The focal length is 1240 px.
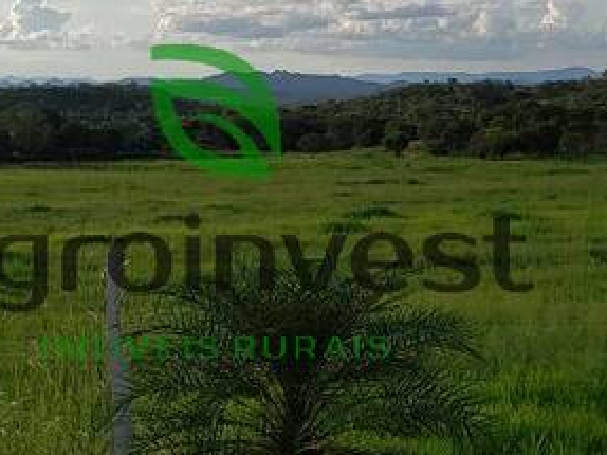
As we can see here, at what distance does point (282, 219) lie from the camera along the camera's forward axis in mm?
27272

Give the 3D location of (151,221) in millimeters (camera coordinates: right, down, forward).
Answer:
(-3519, -145, 28545)

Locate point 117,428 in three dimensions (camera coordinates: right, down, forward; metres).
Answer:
(-0.93, 1.01, 6.20)

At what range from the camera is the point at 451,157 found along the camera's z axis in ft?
210

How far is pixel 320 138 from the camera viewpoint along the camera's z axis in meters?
70.7

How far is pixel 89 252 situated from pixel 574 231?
29.7ft

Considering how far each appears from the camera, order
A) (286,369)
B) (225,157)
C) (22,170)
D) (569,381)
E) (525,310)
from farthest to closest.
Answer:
(22,170) > (225,157) > (525,310) > (569,381) > (286,369)

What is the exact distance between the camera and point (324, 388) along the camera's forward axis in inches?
212

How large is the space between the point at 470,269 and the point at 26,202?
20.3 metres

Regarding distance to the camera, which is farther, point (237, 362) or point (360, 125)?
point (360, 125)

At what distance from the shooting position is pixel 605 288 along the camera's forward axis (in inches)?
644

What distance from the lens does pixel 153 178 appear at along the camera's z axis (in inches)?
1902

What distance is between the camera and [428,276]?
58.9 feet

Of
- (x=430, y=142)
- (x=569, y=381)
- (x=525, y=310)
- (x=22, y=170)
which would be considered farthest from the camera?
(x=430, y=142)

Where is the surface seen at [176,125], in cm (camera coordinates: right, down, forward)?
(-122, -98, 1189)

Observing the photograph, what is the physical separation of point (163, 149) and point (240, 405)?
58.9 metres

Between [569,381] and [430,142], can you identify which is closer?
[569,381]

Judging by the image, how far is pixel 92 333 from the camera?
354 inches

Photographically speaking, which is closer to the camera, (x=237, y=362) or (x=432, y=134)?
(x=237, y=362)

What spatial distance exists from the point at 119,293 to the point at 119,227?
20338 millimetres

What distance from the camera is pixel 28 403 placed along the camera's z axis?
8.02 m

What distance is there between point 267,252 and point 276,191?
107 feet

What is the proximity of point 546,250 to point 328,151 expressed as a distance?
49.8 metres
